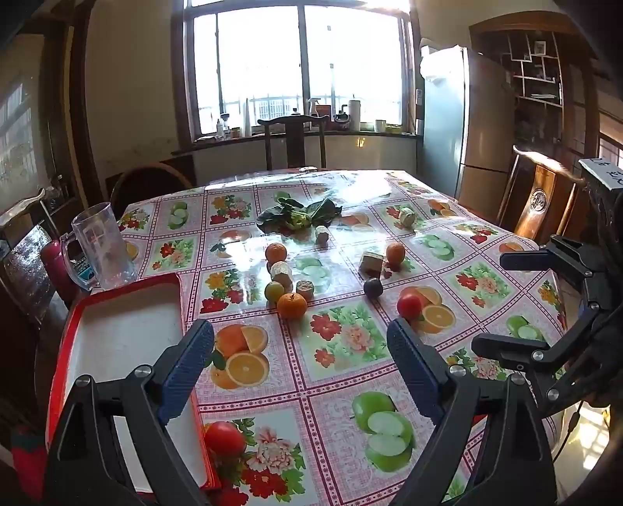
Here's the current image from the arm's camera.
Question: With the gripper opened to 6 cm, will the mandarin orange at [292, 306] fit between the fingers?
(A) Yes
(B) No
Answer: (A) Yes

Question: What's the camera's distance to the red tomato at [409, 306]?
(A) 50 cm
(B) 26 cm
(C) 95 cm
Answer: (B) 26 cm

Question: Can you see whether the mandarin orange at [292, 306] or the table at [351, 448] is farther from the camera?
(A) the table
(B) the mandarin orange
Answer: (B) the mandarin orange

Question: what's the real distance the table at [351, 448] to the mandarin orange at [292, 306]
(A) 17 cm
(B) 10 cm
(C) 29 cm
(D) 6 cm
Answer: (A) 17 cm

